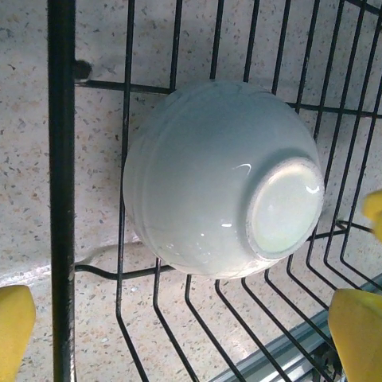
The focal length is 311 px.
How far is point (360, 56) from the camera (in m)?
0.275
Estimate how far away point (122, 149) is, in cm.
17.7
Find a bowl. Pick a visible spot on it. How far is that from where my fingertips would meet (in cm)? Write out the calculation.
Where the fingertips would meet: pixel (180, 304), depth ≈ 9.3 cm
Bowl: pixel (216, 179), depth ≈ 12.8 cm
Ahead = object depth - fingertip depth = 12.8 - 9.3 = 3.5 cm
Right of the fingertips ≈ 1.5 cm
Down from the fingertips ≈ -3.9 cm
Distance = sqrt(ahead^2 + right^2 + down^2) = sqrt(3.5^2 + 1.5^2 + (-3.9)^2) = 5.5 cm
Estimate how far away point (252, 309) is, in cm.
29.1
